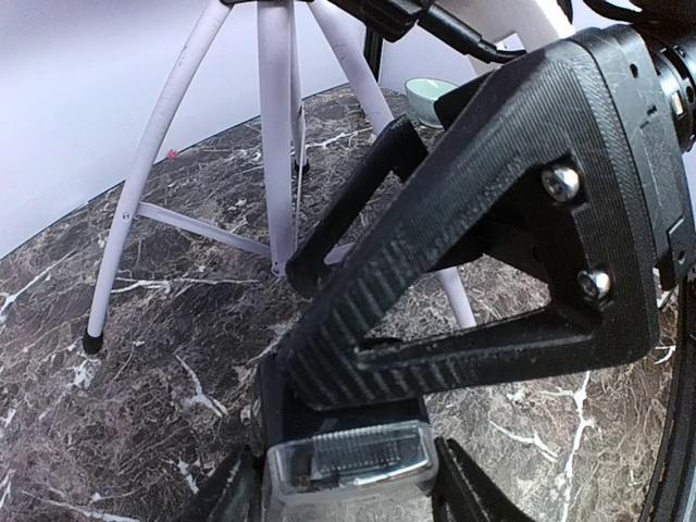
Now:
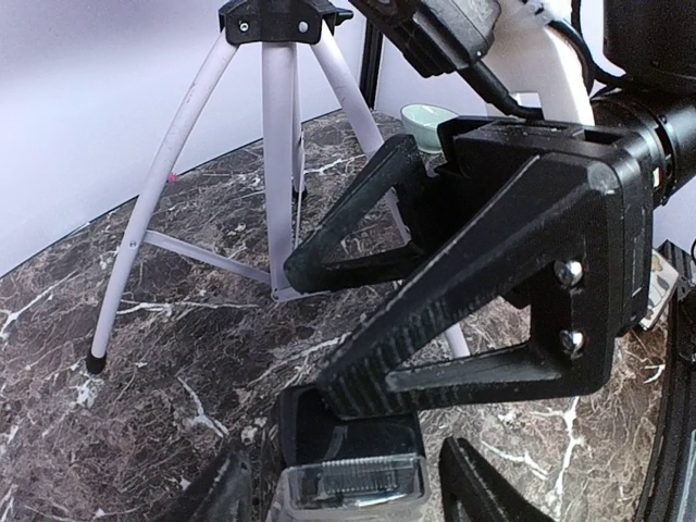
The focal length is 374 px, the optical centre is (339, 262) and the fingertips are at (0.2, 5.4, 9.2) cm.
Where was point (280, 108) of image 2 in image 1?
[276, 72]
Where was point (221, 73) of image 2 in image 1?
[214, 35]
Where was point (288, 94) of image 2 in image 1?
[285, 57]
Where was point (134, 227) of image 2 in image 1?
[127, 199]
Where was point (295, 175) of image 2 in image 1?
[296, 148]
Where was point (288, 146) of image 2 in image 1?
[287, 114]
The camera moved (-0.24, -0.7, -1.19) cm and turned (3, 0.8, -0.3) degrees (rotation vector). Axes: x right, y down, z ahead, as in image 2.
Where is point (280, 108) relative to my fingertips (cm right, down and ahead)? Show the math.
Same point in image 1: (276, 72)
Lens distortion: too large to triangulate
Depth by eye ~ 21.2 cm
Right of the camera ~ -3.6 cm
Down from the camera ~ -9.3 cm
From the fingertips = (right, down, depth) - fingertips = (-3.6, -9.3, 21.2) - (0.2, 5.4, 9.2) = (-3.8, -14.7, 12.0) cm
If I closed now, would that point be between the fingertips? no
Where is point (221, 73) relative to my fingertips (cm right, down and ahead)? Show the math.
Same point in image 1: (214, 35)
Lens distortion: too large to triangulate
Depth by eye ~ 17.9 cm
Right of the camera ~ -6.4 cm
Down from the camera ~ -10.3 cm
From the fingertips = (right, down, depth) - fingertips = (-6.4, -10.3, 17.9) - (0.2, 5.4, 9.2) = (-6.6, -15.7, 8.7) cm
If I closed now, would that point be between the fingertips? no
